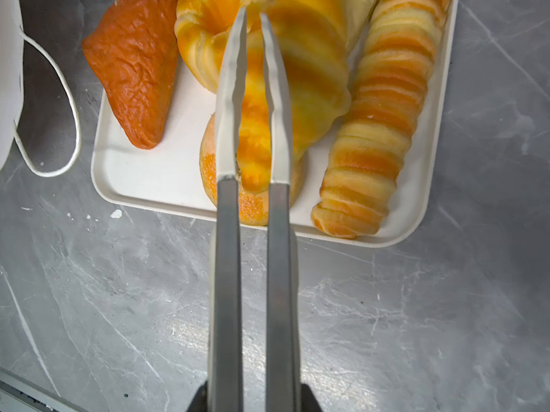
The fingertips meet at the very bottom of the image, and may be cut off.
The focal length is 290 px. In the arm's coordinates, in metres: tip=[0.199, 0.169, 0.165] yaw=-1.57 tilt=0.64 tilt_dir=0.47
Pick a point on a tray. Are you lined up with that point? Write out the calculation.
Tray: at (150, 179)
Spot straight below the gripper: (249, 398)
Error right in the picture ≈ -0.150 m
Error up in the picture ≈ 0.116 m
Picture right, in the arm's axes = (cos(yaw), sin(yaw)) = (cos(-1.57), sin(-1.57)) = (0.001, -1.000)
Picture up, in the arm's axes = (-sin(yaw), cos(yaw)) = (1.000, 0.001)
Move = error right × picture right + error up × picture up = -0.150 × (0.001, -1.000) + 0.116 × (1.000, 0.001) = (0.116, 0.150) m
New position = tip + move = (0.199, 0.169) + (0.116, 0.150) = (0.315, 0.319) m
Distance to move = √(0.116² + 0.150²) = 0.190 m
Lined up (within 0.02 m)? 0.190 ≥ 0.02, so no
